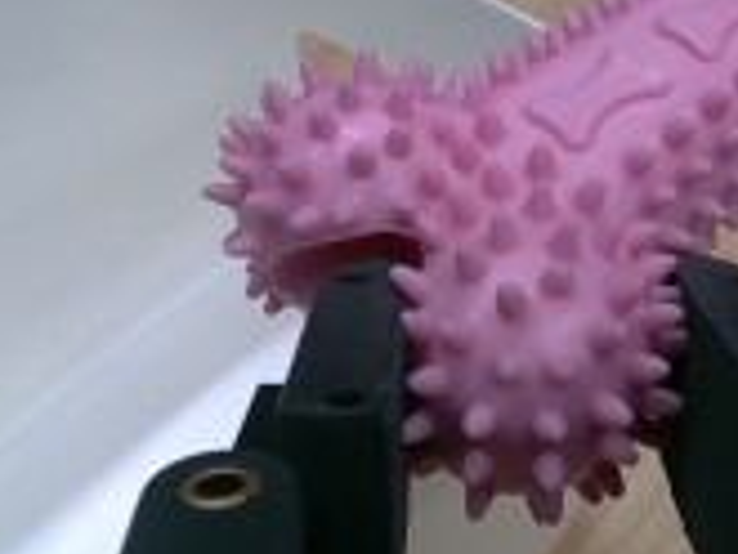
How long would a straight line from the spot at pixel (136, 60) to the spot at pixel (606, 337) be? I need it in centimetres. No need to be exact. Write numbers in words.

twenty-three centimetres

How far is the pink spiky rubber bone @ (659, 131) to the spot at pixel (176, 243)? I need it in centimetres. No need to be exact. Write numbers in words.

twenty-five centimetres

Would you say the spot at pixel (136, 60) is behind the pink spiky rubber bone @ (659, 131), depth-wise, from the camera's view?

yes

